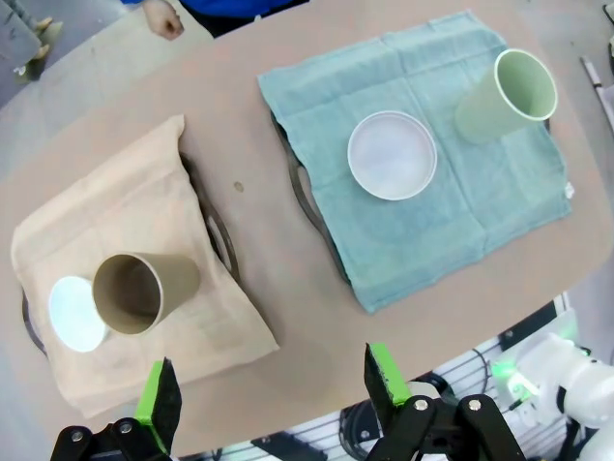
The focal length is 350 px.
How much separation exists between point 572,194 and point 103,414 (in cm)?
89.0

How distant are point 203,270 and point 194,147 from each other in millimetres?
178

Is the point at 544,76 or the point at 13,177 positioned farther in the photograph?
the point at 13,177

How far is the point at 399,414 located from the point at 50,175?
63.5cm

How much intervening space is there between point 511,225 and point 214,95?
18.86 inches

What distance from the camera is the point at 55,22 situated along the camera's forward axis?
56.32 inches

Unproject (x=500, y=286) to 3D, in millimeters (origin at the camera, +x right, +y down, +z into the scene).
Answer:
(293, 82, 472)

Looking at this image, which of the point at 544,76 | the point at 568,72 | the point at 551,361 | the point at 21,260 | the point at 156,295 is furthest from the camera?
the point at 568,72

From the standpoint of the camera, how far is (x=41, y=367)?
0.484m

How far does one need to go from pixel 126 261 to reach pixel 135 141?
22.4cm

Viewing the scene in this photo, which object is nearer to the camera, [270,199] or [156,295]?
[156,295]

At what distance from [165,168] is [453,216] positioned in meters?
0.408

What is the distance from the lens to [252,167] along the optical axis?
0.482m

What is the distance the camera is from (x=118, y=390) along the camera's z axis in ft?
1.571

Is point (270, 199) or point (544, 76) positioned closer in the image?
point (544, 76)

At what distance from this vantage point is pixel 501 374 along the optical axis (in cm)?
60.4

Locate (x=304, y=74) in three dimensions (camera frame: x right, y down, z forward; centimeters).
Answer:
(-0.3, -22.4, 46.9)

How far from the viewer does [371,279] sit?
0.450 meters

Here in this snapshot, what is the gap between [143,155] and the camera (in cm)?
46.9

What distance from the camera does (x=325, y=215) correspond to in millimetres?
462

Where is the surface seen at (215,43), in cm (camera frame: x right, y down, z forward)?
(-14.3, -29.6, 48.8)

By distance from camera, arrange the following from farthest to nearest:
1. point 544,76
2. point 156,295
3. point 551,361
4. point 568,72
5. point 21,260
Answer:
point 568,72
point 551,361
point 21,260
point 156,295
point 544,76

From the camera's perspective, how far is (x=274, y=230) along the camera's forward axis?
480 mm
